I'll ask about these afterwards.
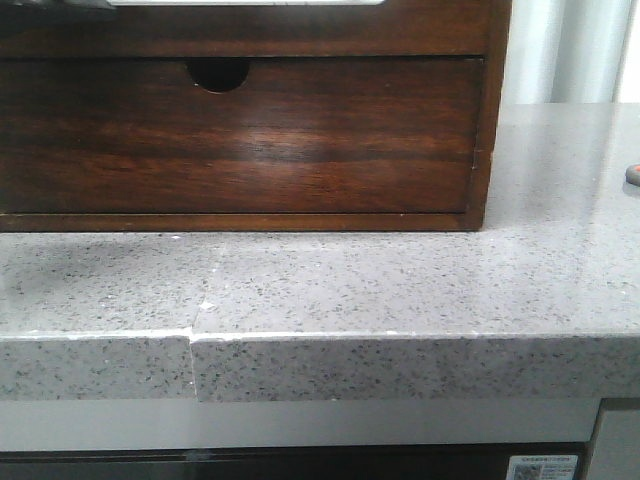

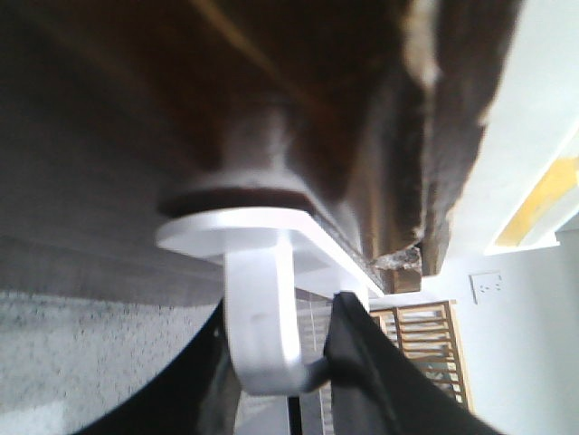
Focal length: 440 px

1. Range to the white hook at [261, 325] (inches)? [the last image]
3.2 inches
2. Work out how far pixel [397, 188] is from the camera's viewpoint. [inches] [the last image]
3.8 inches
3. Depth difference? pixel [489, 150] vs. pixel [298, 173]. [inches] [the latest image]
1.1 inches
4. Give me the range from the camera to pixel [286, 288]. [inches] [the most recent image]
3.3 inches
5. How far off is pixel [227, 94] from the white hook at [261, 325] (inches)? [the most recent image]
1.8 inches
